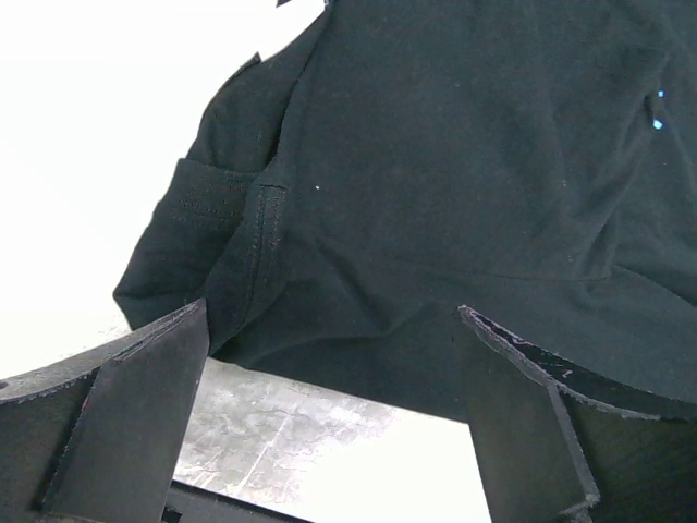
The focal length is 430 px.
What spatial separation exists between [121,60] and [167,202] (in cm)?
5.9

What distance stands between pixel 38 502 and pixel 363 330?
6.46 inches

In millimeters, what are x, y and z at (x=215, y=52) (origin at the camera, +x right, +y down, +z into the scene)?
(-57, -91, 181)

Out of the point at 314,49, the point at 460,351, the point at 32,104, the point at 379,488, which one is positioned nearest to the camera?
the point at 460,351

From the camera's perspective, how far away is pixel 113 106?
174 mm

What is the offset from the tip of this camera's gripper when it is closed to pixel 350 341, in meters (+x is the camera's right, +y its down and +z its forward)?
(0.008, 0.023, 0.076)

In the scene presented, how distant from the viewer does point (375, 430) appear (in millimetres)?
242

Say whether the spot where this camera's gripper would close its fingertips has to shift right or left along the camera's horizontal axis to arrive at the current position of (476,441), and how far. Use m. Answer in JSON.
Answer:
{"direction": "right", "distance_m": 0.043}

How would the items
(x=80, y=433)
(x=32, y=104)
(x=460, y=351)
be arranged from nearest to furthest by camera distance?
(x=80, y=433) < (x=460, y=351) < (x=32, y=104)

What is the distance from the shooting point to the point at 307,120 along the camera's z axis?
201 millimetres

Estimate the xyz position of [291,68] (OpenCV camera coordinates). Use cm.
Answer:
(-2.5, -8.9, 19.2)

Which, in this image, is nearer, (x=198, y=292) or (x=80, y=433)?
(x=80, y=433)

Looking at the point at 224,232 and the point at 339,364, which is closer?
the point at 224,232

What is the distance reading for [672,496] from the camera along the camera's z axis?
5.3 centimetres

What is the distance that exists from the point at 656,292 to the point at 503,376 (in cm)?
24.5

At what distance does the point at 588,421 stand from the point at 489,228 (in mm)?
184

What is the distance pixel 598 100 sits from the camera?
25.1 centimetres

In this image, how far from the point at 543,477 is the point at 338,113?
17.2cm

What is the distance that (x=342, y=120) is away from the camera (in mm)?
205

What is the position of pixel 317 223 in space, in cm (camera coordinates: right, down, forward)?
(-1.4, -2.0, 21.0)

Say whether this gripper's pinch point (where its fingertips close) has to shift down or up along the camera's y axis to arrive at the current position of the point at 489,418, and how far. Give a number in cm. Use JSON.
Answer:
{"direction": "down", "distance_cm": 2.3}

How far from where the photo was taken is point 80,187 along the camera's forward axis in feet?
0.575

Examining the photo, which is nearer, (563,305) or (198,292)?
(198,292)

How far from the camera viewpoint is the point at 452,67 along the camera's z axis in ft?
0.710

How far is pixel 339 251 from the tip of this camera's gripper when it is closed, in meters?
0.070

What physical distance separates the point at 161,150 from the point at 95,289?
6.7cm

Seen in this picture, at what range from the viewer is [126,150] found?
0.178 m
